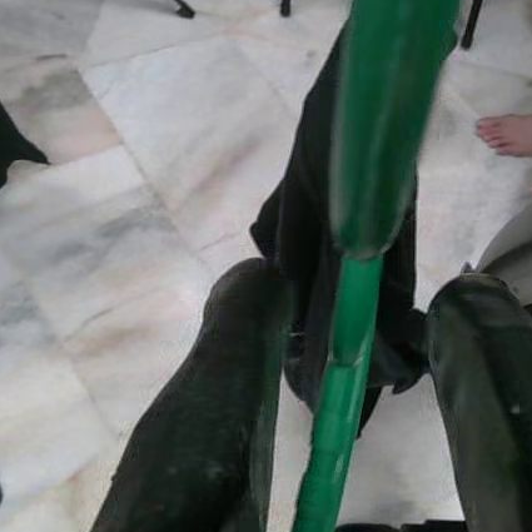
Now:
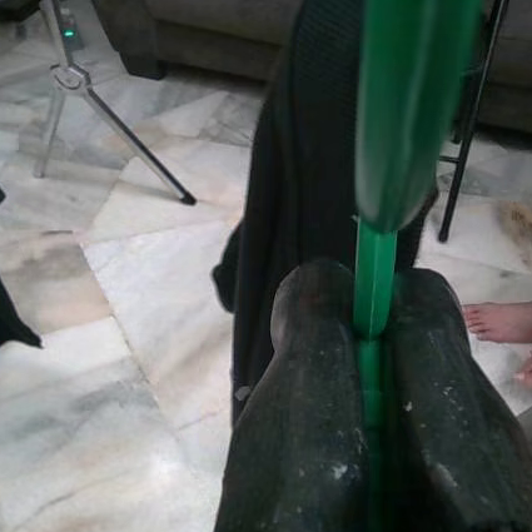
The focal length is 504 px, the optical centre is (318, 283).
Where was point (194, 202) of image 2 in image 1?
[192, 14]
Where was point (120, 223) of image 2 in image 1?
[116, 43]
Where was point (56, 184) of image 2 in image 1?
[39, 0]
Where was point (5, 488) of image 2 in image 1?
[51, 306]
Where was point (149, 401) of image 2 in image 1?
[169, 226]
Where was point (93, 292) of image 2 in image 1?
[99, 120]
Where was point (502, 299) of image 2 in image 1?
[526, 110]
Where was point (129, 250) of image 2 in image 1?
[130, 73]
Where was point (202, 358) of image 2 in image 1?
[215, 184]
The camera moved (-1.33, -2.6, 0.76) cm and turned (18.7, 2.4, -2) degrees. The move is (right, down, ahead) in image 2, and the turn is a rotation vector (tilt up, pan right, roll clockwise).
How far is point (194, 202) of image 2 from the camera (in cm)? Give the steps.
Same point in image 1: (192, 14)
Lens distortion: small
Without the rotation = (192, 14) rotated by (-18.7, -2.4, 2) degrees = (190, 194)
Disparity in y = 194 - 202 = -8 px, too small to triangulate
Depth ≈ 121.2 cm
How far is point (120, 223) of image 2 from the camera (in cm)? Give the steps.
Same point in image 1: (116, 43)
Lens distortion: small
Without the rotation = (116, 43) rotated by (-18.7, -2.4, 2) degrees = (116, 214)
Disparity in y = 214 - 223 = -9 px, too small to triangulate
Depth ≈ 115.6 cm
